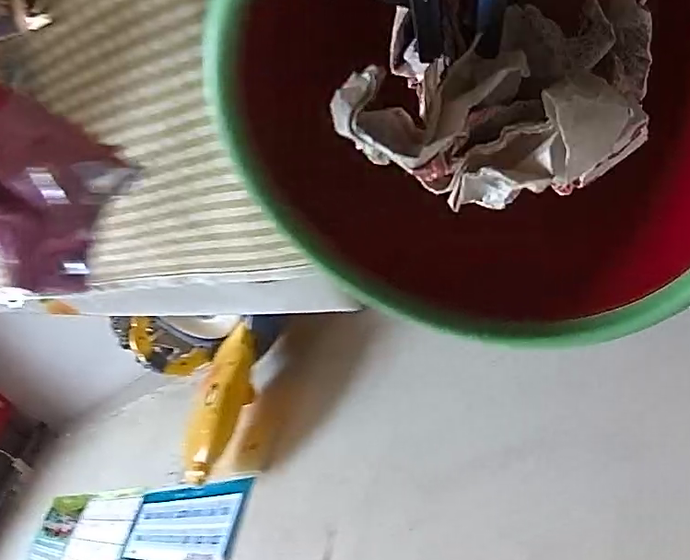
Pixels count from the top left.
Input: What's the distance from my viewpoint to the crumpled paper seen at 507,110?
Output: The image puts the crumpled paper seen at 507,110 at a depth of 4.0 inches.
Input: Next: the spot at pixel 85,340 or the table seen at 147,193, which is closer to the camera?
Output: Between the spot at pixel 85,340 and the table seen at 147,193, the one that comes first in depth is the table seen at 147,193.
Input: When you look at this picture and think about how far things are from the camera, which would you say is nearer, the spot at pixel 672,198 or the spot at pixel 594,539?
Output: From the camera's viewpoint, the closer of the spot at pixel 672,198 and the spot at pixel 594,539 is the spot at pixel 672,198.
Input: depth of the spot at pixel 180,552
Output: The distance from the camera to the spot at pixel 180,552 is 29.8 inches.
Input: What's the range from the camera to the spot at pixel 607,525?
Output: The depth at the spot at pixel 607,525 is 13.2 inches.
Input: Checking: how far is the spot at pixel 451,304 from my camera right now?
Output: The spot at pixel 451,304 sits 11.3 inches from the camera.
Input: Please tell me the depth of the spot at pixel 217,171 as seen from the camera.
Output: By my estimate, the spot at pixel 217,171 is 11.6 inches from the camera.
